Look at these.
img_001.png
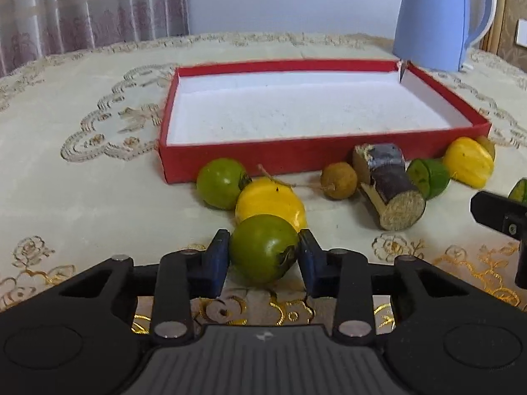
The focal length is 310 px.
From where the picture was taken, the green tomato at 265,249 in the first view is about 134 mm away.
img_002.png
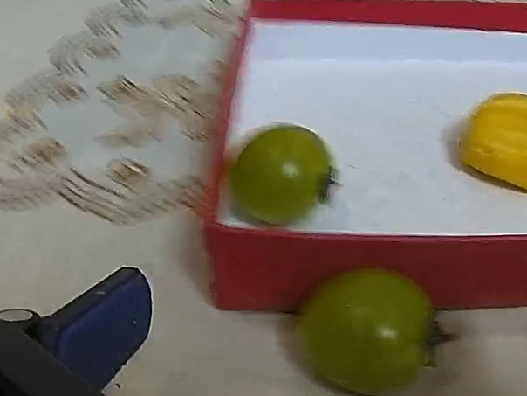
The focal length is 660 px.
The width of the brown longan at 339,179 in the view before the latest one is 26 mm.
